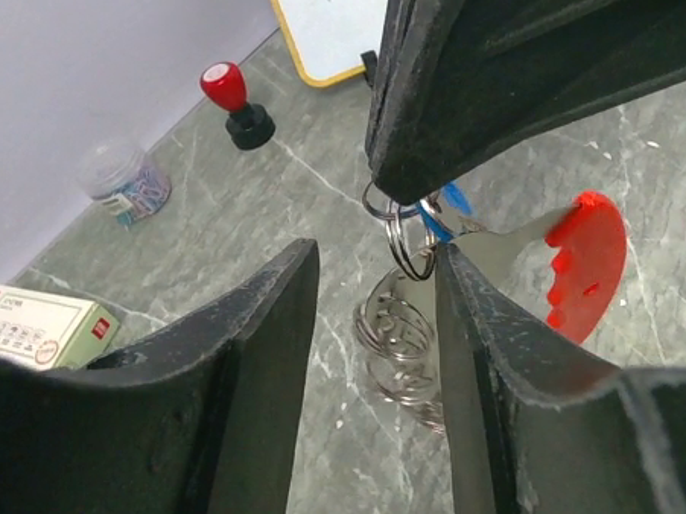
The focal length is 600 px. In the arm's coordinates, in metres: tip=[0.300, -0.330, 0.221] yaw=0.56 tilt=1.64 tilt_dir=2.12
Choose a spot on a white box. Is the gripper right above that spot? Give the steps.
White box: pixel (41, 330)
Going straight down, the gripper lands at: (526, 506)
Error right in the picture ≈ -0.316 m
Error up in the picture ≈ 0.120 m
Picture right, in the arm's axes = (cos(yaw), sin(yaw)) = (cos(0.56), sin(0.56)) = (0.847, 0.531)
Picture up, in the arm's axes = (-sin(yaw), cos(yaw)) = (-0.531, 0.847)
Move = error right × picture right + error up × picture up = -0.316 × (0.847, 0.531) + 0.120 × (-0.531, 0.847) = (-0.331, -0.066) m
Goal = tip + move = (0.300, -0.330) + (-0.331, -0.066) = (-0.031, -0.396) m
Distance to move = √((-0.331)² + (-0.066)²) = 0.338 m
Lined up (within 0.02 m)? 0.338 ≥ 0.02, so no
